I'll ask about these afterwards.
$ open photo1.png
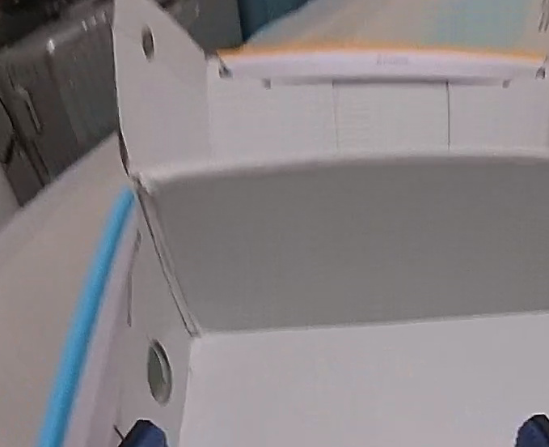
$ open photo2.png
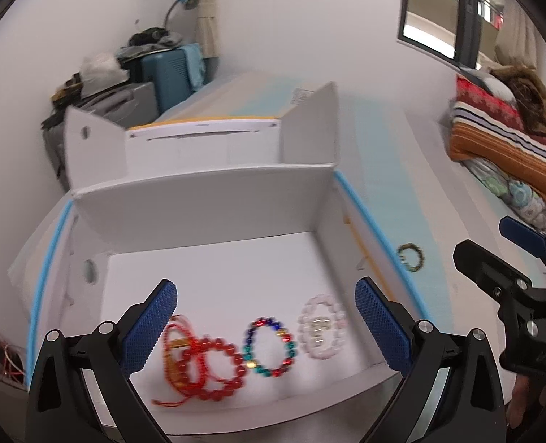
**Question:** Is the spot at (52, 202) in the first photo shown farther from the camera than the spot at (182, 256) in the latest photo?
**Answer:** Yes.

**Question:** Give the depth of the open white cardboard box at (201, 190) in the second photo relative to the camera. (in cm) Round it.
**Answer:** 24 cm.

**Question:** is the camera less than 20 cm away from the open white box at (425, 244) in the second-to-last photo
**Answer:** No.

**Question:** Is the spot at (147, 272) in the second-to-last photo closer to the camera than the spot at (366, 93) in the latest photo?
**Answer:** Yes.

